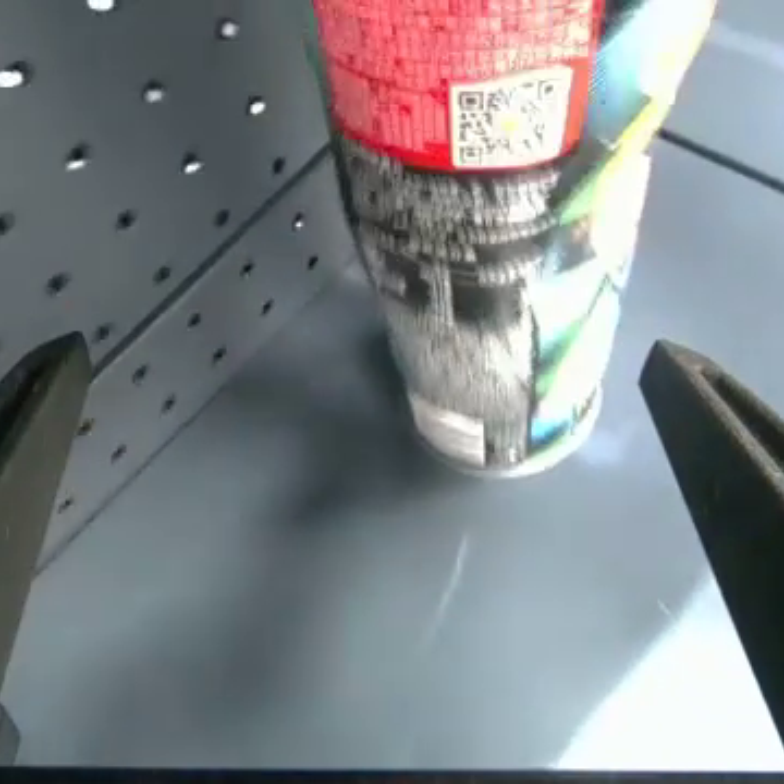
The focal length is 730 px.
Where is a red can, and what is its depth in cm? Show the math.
Pixel: (456, 72)
Opposite edges: (329, 86), (586, 86)
Span in the image = 586 - 329 = 257 px
Physical span ≈ 3.9 cm
Distance = focal length * physical span / span in the image = 730 * 3.9 / 257 = 11.1 cm
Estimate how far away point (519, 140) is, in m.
0.111
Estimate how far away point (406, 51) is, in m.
0.100
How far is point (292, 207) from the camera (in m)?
0.244
